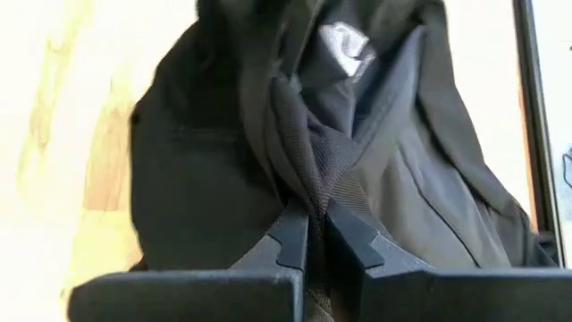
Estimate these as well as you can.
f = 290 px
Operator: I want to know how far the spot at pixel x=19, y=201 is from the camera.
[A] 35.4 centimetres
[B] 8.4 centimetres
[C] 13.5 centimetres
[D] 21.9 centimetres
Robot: [D]
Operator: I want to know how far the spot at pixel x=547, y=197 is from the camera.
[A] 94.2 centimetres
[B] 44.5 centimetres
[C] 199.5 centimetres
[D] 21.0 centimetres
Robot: [B]
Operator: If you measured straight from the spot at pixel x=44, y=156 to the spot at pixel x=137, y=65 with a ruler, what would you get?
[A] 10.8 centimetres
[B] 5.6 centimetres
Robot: [A]
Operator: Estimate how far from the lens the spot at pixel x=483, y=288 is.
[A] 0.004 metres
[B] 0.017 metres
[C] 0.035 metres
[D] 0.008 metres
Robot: [C]
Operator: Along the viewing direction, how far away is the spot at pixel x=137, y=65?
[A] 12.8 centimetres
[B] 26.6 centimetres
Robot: [B]
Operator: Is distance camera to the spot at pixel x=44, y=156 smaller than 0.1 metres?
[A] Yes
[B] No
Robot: [B]
